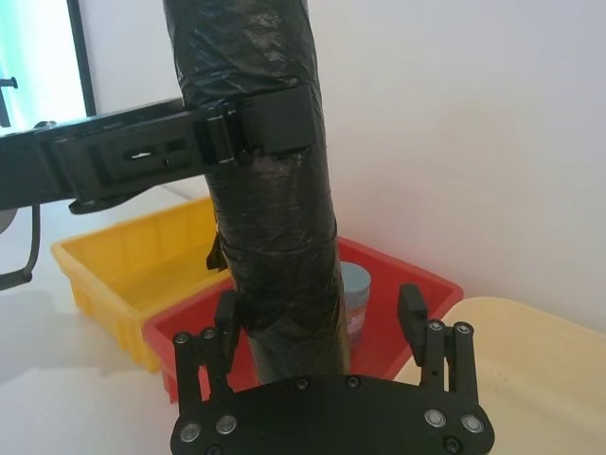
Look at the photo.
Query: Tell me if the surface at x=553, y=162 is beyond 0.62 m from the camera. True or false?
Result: false
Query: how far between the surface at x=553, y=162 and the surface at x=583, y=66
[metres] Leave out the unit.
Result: 0.075
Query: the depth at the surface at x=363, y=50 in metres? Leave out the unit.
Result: 0.397
